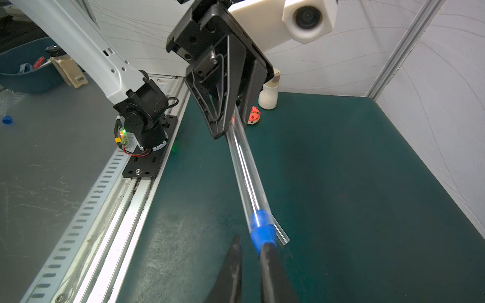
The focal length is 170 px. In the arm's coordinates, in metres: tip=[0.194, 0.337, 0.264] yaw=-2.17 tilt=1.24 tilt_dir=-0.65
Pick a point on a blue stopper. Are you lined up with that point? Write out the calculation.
Blue stopper: pixel (263, 234)
Going straight down, the gripper lands at: (227, 296)
Error right in the picture: about 0.009 m
Error up in the picture: about 0.008 m
Picture right, in the arm's axes = (cos(yaw), sin(yaw)) = (cos(-2.17), sin(-2.17)) = (-0.564, -0.826)
Picture up, in the arm's axes = (-sin(yaw), cos(yaw)) = (0.826, -0.564)
Move = error right * picture right + error up * picture up = 0.009 * (-0.564, -0.826) + 0.008 * (0.826, -0.564) = (0.002, -0.012) m
Target = tip + move = (0.194, 0.337) + (0.002, -0.012) = (0.196, 0.325) m
Distance to move = sqrt(0.002^2 + (-0.012)^2) = 0.012 m
Lined up (within 0.02 m)? 0.012 < 0.02, so yes
